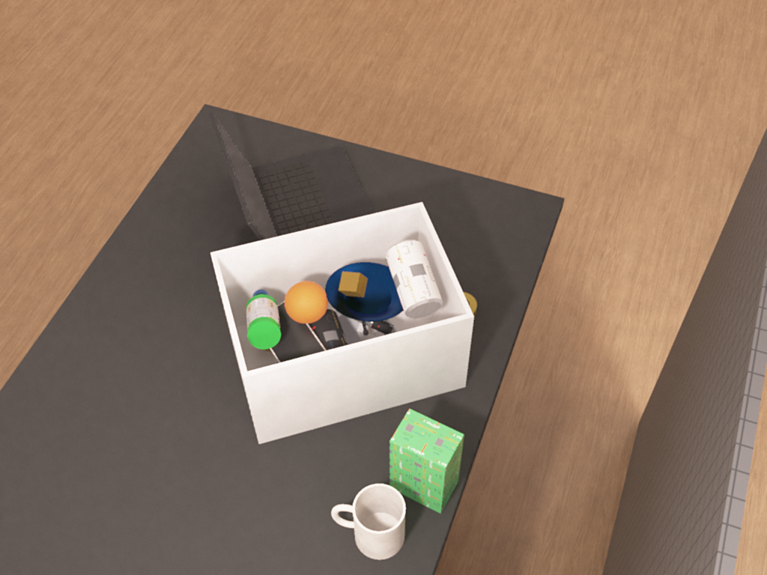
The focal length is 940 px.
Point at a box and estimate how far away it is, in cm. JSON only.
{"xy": [425, 460], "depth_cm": 143.0}
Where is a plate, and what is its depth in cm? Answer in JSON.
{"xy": [374, 297], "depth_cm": 164.1}
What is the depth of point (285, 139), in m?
2.08
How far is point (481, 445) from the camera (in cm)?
249.6
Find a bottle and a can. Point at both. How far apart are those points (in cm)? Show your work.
Bottle: at (263, 320), depth ~ 155.3 cm
Can: at (413, 278), depth ~ 156.7 cm
Difference across the image ~ 25.8 cm
Depth difference = 156.7 - 155.3 = 1.4 cm
Straight-line distance = sqrt(difference across the image**2 + depth difference**2) = sqrt(25.8**2 + 1.4**2) = 25.8 cm
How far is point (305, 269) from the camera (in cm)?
170.1
